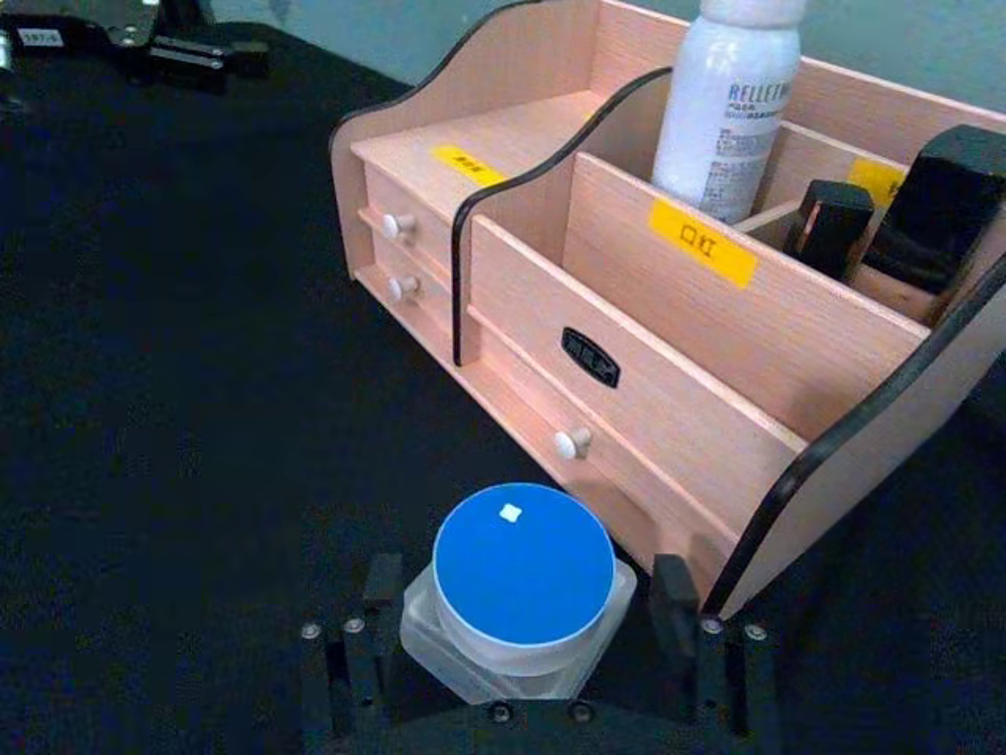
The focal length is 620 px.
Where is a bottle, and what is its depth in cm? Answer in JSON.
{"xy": [739, 58], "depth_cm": 21.4}
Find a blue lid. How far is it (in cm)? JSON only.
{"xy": [522, 554], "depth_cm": 18.0}
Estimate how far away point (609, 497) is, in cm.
25.8
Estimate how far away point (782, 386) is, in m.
0.233
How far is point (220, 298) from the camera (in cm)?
36.3
